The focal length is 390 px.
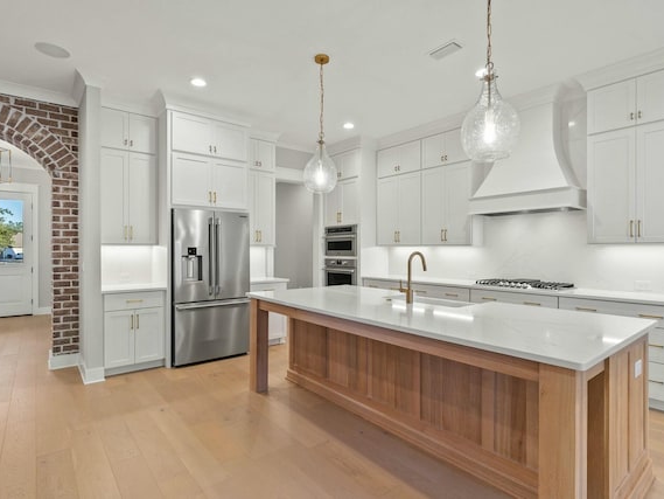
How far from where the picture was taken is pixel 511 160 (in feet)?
13.6

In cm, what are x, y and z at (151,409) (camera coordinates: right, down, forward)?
(-145, 128, 310)

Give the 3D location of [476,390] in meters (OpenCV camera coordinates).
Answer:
(0.82, 0.80, 2.22)

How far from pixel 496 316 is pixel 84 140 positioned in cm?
402

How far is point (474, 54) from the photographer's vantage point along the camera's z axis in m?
3.22

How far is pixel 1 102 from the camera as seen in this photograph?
3.76 meters

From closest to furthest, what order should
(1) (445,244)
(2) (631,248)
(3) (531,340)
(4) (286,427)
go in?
(3) (531,340) → (4) (286,427) → (2) (631,248) → (1) (445,244)

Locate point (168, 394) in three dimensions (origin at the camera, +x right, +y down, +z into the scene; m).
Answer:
(-1.44, 1.28, 3.43)

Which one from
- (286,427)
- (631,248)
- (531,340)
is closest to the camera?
(531,340)

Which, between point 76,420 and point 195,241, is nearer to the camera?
point 76,420

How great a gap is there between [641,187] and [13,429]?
5212mm

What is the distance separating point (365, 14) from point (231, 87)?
1.72 metres

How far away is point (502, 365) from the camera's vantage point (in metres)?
1.69

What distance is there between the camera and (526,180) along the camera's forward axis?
396 centimetres

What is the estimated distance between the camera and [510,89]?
395 cm

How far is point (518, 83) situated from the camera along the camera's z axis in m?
3.81

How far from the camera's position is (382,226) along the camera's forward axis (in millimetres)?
5689

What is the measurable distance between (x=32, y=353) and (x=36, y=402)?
6.09 ft

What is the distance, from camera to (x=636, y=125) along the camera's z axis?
3371 mm

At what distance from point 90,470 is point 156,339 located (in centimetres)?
199

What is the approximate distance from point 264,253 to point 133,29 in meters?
3.13

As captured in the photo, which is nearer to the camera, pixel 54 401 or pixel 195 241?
pixel 54 401

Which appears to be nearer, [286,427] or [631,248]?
[286,427]
